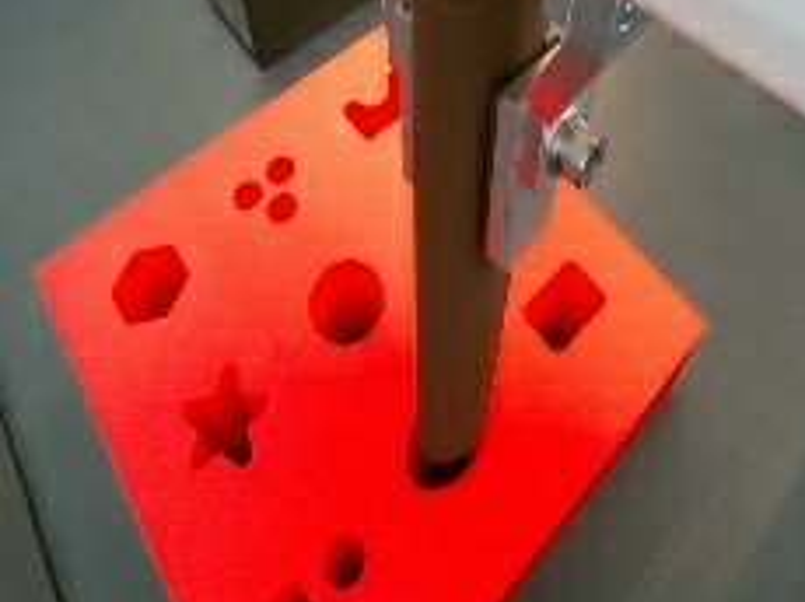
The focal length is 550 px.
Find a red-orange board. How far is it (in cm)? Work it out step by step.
Location: (239, 334)
Edges: (138, 197), (519, 579)
Size in pixels = sqrt((519 - 138)^2 + (579 - 197)^2) = 540 px
True size: about 23.2 cm
Distance = focal length * true size / size in pixels = 550 * 23.2 / 540 = 23.6 cm
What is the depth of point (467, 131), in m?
0.129
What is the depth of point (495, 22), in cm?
11.1
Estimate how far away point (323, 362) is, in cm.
24.3
